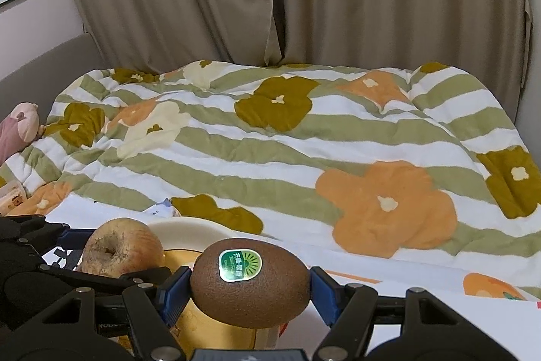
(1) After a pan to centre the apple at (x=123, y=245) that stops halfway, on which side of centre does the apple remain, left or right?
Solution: Left
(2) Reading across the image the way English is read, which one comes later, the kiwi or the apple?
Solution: The kiwi
